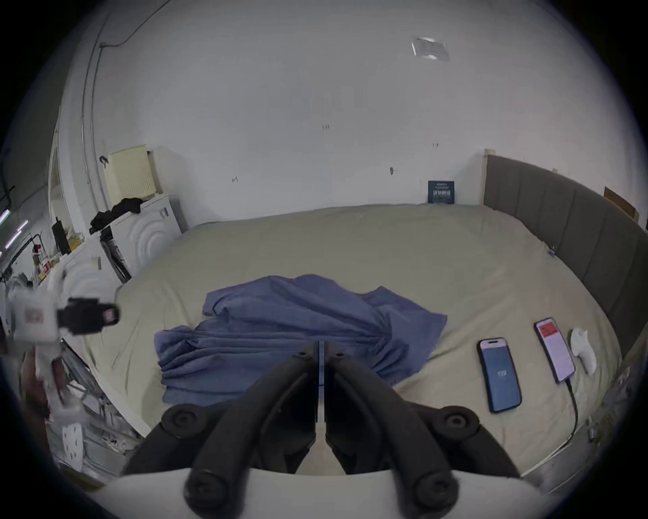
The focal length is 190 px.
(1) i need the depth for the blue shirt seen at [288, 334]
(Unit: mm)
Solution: approximately 352mm
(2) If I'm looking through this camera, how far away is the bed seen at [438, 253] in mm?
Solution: approximately 523mm
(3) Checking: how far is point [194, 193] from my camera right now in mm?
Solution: approximately 1204mm
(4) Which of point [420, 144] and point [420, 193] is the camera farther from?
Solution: point [420, 193]
